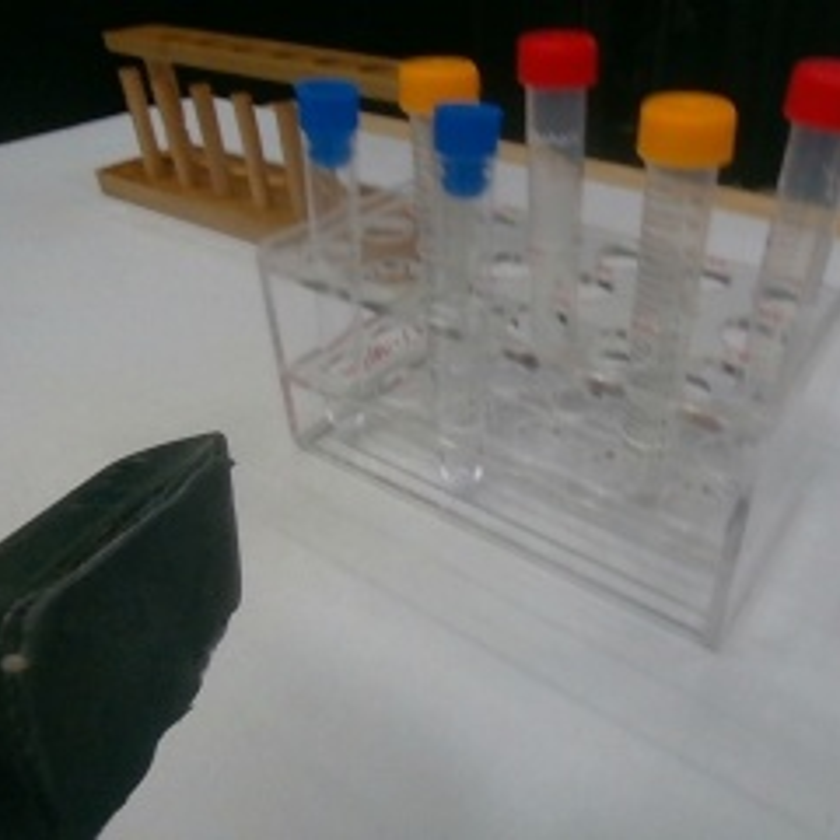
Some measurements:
Q1. What would you say the width of the blue cap at (323, 96) is?
A1. 1.4 cm.

Q2. Check the length of the blue cap at (323, 96).
A2. 2.2 cm.

Q3. Estimate the camera's range to the blue cap at (323, 96).
A3. 19.2 cm.

